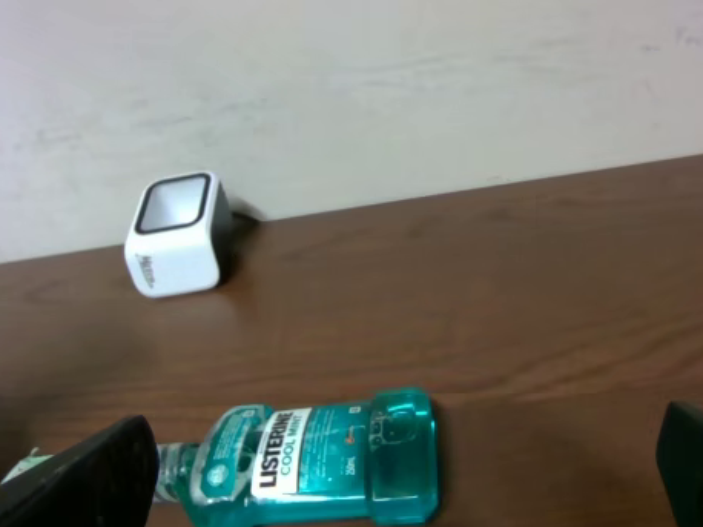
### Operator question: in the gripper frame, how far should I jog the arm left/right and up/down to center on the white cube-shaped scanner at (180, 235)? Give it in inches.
8.2 inches to the left, 3.6 inches down

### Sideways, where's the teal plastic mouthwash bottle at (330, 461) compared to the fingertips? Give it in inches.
1.3 inches to the left

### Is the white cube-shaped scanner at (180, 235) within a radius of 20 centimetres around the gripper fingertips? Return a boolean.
False

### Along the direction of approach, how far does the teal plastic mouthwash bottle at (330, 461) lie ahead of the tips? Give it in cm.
11.7 centimetres

